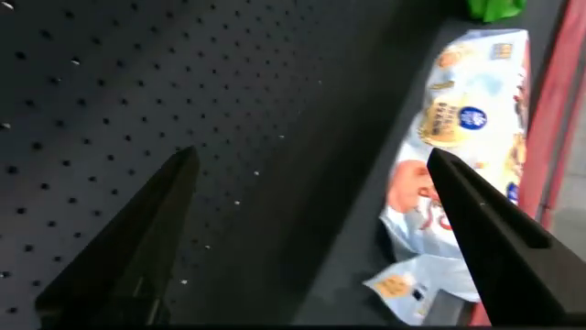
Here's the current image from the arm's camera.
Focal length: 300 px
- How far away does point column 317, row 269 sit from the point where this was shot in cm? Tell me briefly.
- Looks like 33.5 cm.
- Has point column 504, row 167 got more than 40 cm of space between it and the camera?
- No
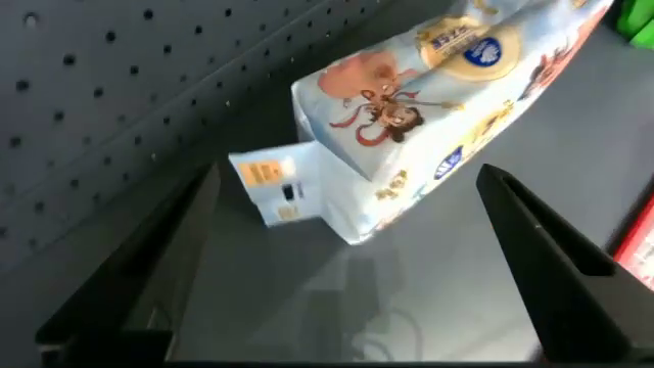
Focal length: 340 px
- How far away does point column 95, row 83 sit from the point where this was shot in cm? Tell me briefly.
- Looks like 21.7 cm.
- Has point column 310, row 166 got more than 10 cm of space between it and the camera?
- Yes
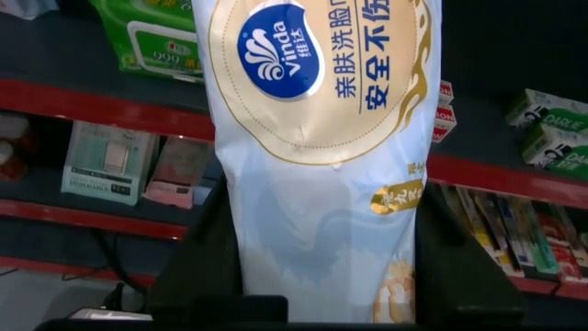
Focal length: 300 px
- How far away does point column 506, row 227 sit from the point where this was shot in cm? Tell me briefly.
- Looks like 85.9 cm.
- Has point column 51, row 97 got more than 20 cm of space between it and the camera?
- Yes
